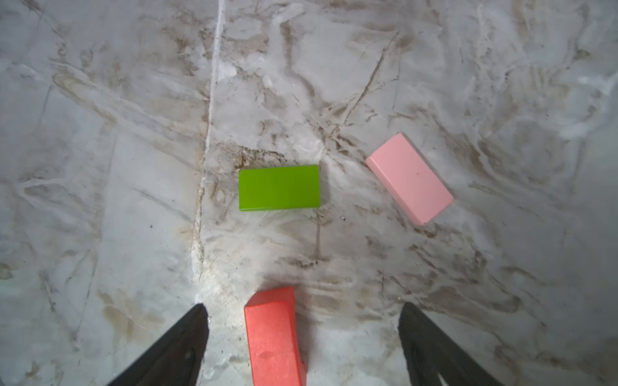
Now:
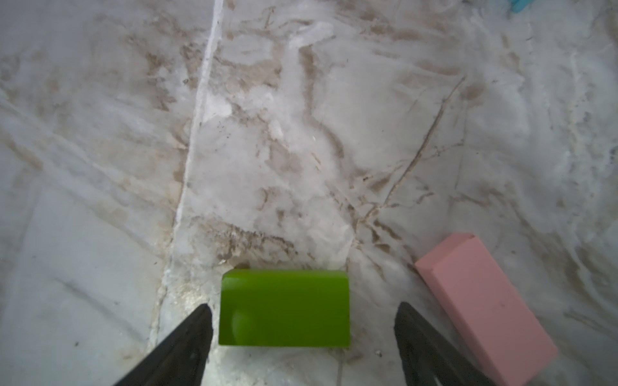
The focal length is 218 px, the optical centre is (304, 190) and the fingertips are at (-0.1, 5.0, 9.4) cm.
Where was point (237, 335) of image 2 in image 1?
[249, 204]
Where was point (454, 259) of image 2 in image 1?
[385, 148]
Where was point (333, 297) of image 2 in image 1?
[308, 177]
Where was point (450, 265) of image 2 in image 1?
[383, 154]
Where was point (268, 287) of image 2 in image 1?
[266, 174]
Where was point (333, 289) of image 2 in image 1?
[308, 172]
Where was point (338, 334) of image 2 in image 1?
[312, 198]
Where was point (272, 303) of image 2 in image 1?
[269, 183]
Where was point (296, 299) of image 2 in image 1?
[284, 180]
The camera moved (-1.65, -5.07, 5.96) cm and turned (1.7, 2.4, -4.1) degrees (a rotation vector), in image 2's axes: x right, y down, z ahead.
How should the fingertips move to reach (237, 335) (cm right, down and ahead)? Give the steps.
In image 1: (249, 204)
Lens distortion: small
Without the rotation = (249, 204) rotated by (-1.7, -2.4, 4.1) degrees = (238, 206)
Parallax in y = 206 - 335 = -129 px
Pixels from centre = 206 - 190 = 16 px
Depth = (focal length * move down - pixels from centre * move ahead) / parallax = (218 * (-5.07) - 16 * 5.96) / (-129) = (-1105.26 - 95.36) / (-129) = -1200.62 / (-129) = 9.3 cm
Right of the camera ~ -2.9 cm
Down from the camera ~ 5.8 cm
Offset = (right, down, depth) - fingertips = (-2.9, 5.8, 9.3) - (-0.1, 5.0, 9.4) = (-2.8, 0.8, -0.1) cm
Between the fingers? maybe
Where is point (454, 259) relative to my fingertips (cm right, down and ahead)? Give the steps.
In image 1: (385, 148)
Lens distortion: small
Without the rotation = (385, 148) rotated by (-1.7, -2.4, 4.1) degrees = (377, 161)
Parallax in y = 161 - 259 = -98 px
Pixels from centre = 161 - 190 = -29 px
Depth = (focal length * move down - pixels from centre * move ahead) / parallax = (218 * (-5.07) - (-29) * 5.96) / (-98) = (-1105.26 - (-172.84)) / (-98) = -932.42 / (-98) = 9.5 cm
Right of the camera ~ 6.6 cm
Down from the camera ~ 2.8 cm
Offset = (right, down, depth) - fingertips = (6.6, 2.8, 9.5) - (-0.1, 5.0, 9.4) = (6.7, -2.2, 0.1) cm
Between the fingers? no
